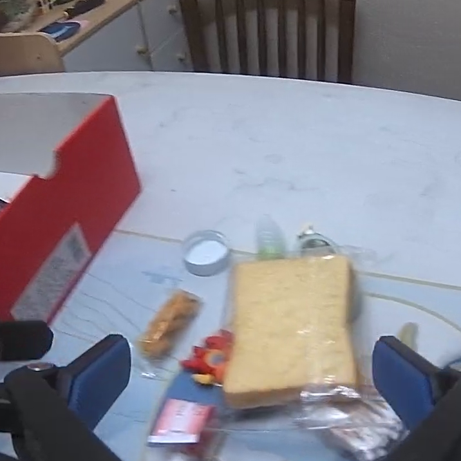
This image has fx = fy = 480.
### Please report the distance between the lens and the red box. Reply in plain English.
The red box has a depth from the camera of 0.374 meters.

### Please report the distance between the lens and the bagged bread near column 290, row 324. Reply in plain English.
The bagged bread near column 290, row 324 has a depth from the camera of 0.287 meters.

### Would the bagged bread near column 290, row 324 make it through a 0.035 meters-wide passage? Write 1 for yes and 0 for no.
0

